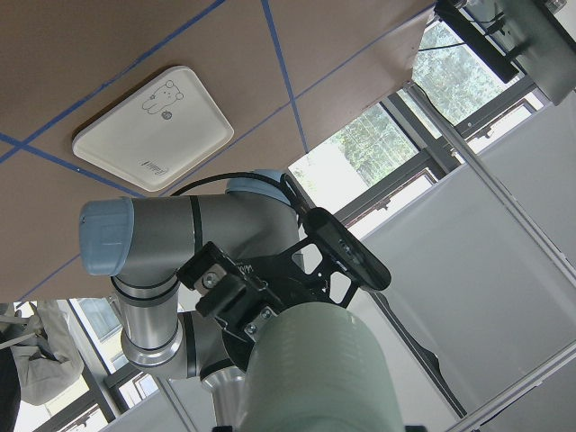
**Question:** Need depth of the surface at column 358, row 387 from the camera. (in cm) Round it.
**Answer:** I'd estimate 13 cm.

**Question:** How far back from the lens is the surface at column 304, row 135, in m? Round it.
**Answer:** About 1.18 m from the camera.

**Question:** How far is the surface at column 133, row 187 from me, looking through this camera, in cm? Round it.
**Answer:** The surface at column 133, row 187 sits about 85 cm away.

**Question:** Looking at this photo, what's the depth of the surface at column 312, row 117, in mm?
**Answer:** 1100 mm.

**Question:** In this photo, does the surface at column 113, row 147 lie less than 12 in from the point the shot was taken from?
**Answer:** No.

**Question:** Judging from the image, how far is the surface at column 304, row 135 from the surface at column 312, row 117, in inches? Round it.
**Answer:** 4 in or so.

